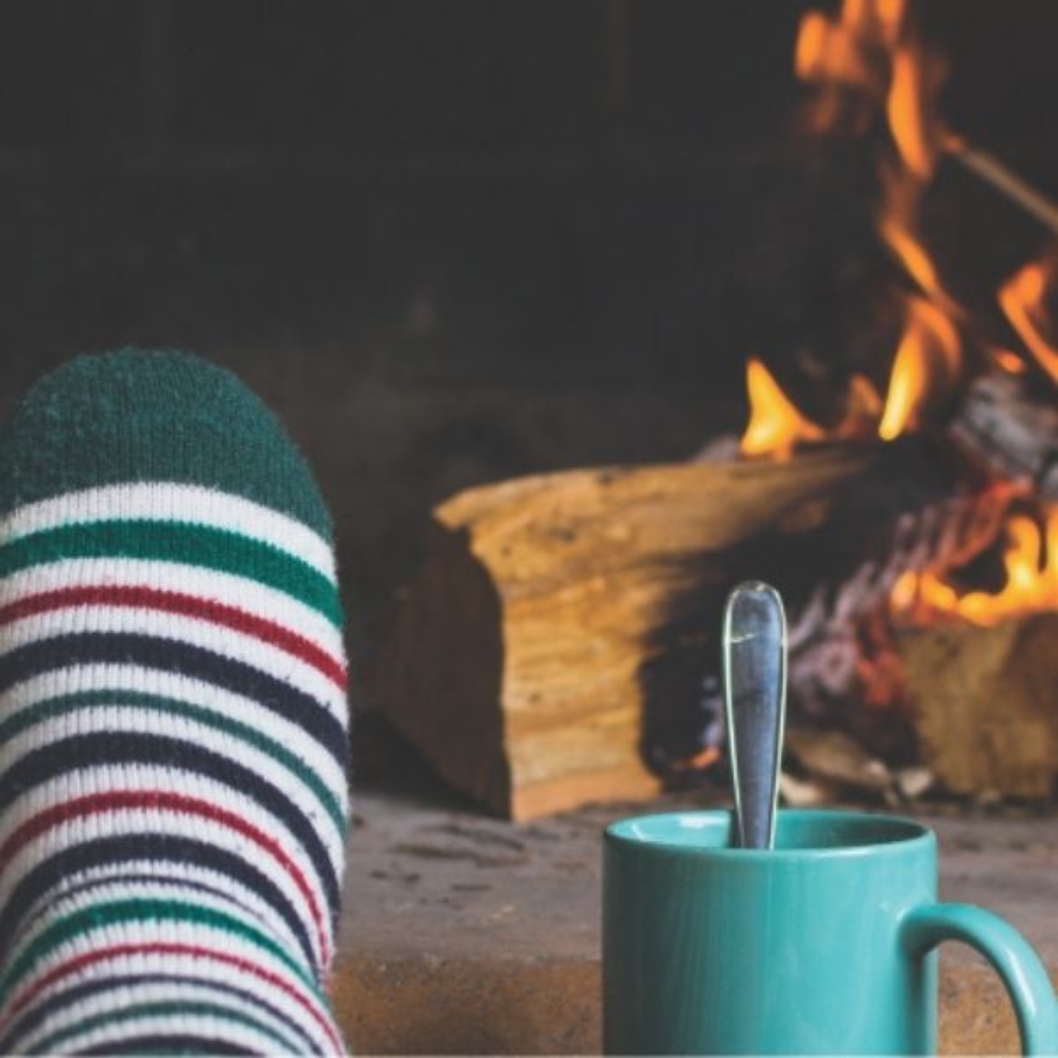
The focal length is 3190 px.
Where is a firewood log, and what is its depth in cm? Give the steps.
Position in the image: (573, 618)
Opposite edges: (418, 745), (870, 448)
Size in the image = sqrt((870 - 418)**2 + (745 - 448)**2) = 541 px
True size ~ 23.6 cm
Depth = focal length * true size / size in the image = 3190 * 23.6 / 541 = 139.2 cm
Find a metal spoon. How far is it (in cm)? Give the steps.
Position in the image: (755, 704)
Opposite edges: (752, 581), (755, 845)
Size in the image = sqrt((755 - 752)**2 + (845 - 581)**2) = 264 px
True size ~ 6.7 cm
Depth = focal length * true size / size in the image = 3190 * 6.7 / 264 = 81.0 cm
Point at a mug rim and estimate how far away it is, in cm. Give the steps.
Position in the image: (776, 854)
Opposite edges: (603, 836), (935, 836)
Size in the image = 935 - 603 = 332 px
True size ~ 8.2 cm
Depth = focal length * true size / size in the image = 3190 * 8.2 / 332 = 78.8 cm
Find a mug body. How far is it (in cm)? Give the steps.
Position in the image: (766, 935)
Opposite edges: (603, 935), (935, 956)
Size in the image = sqrt((935 - 603)**2 + (956 - 935)**2) = 333 px
True size ~ 8.0 cm
Depth = focal length * true size / size in the image = 3190 * 8.0 / 333 = 76.6 cm
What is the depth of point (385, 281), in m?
1.73
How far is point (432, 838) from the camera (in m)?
1.32
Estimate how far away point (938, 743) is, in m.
1.39
